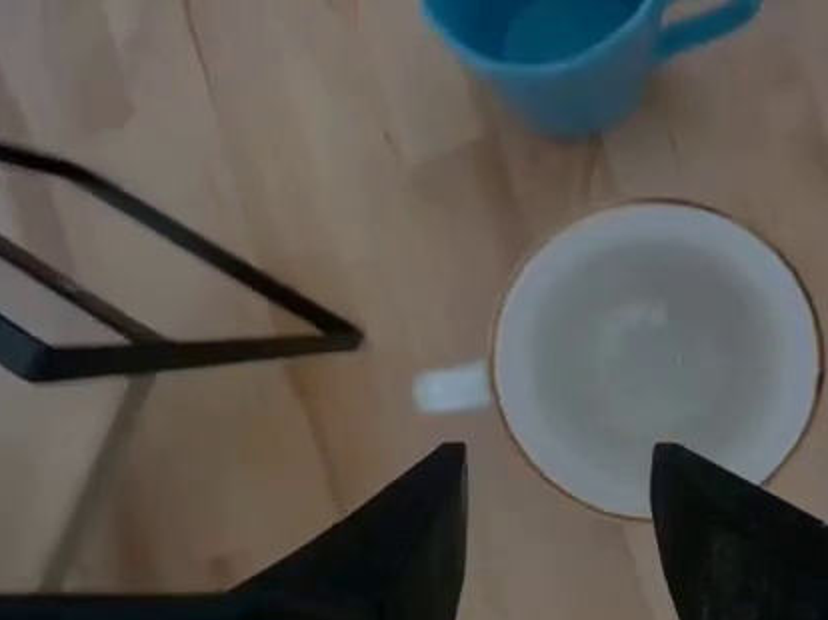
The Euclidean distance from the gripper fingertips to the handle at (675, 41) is 213 mm.
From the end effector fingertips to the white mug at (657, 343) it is 89 mm.
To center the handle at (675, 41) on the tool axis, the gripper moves 53 mm right and 89 mm up.
